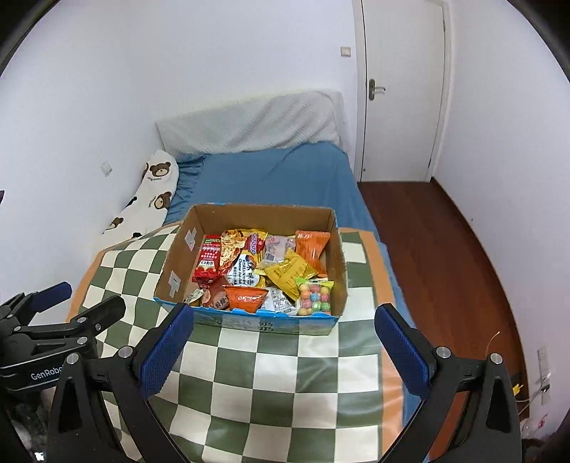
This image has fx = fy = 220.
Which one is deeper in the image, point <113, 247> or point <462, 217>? point <462, 217>
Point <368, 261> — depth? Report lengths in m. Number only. 0.48
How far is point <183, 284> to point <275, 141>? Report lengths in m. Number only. 1.42
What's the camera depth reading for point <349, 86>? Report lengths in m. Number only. 1.28
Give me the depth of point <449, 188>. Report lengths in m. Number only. 1.58
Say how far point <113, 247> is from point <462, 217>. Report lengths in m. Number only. 2.31
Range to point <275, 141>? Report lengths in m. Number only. 1.55
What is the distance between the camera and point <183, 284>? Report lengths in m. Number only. 0.43
